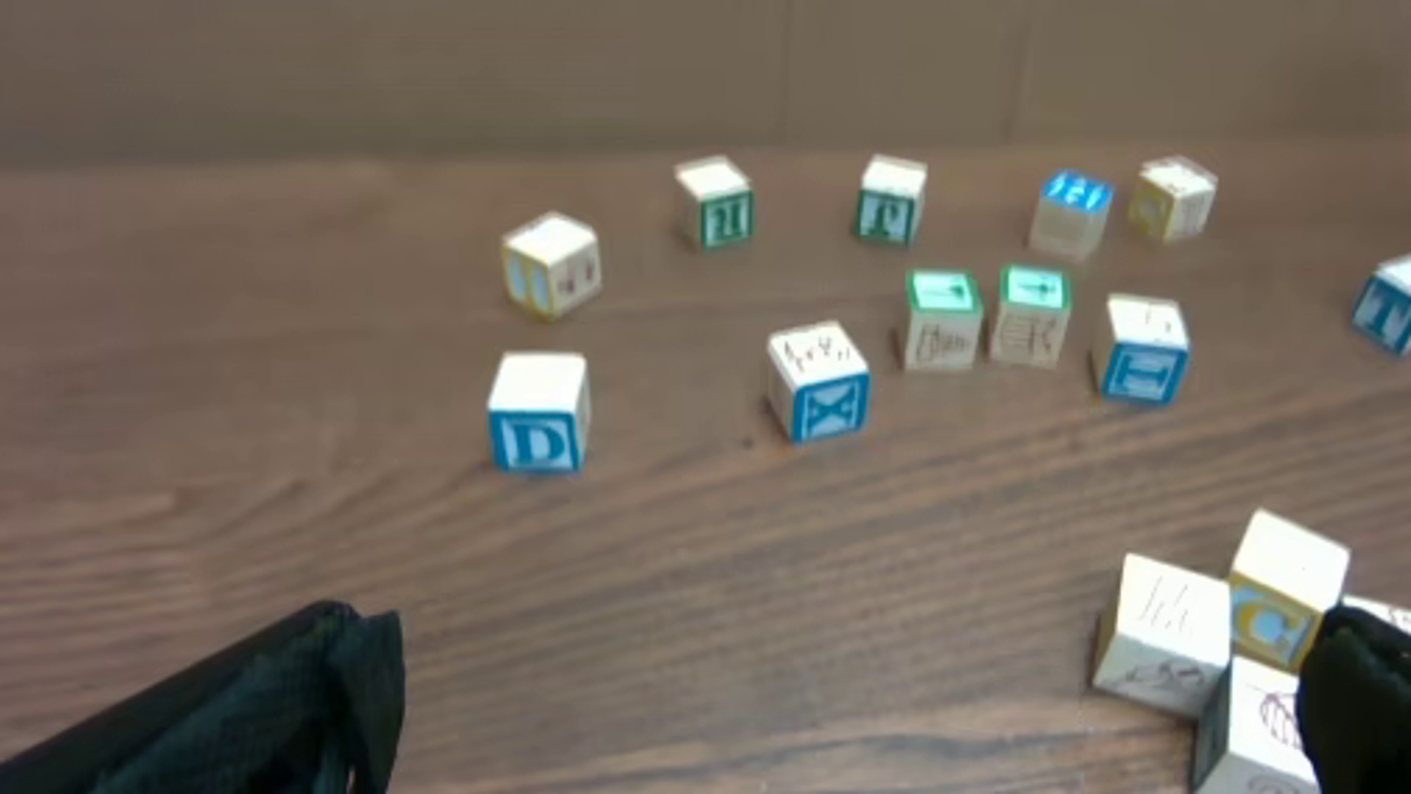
Q1. In the camera image, the yellow-faced cube at (551, 266) is absent from which side of the tan-and-white letter cube at (1292, 563): right or left?
[1] right
[2] left
A1. 1

Q2. If the image were flipped horizontally, which would be further left, the tan-and-white letter cube at (1292, 563) or the yellow-faced cube at (551, 266)?
[1] the yellow-faced cube
[2] the tan-and-white letter cube
A2. 2

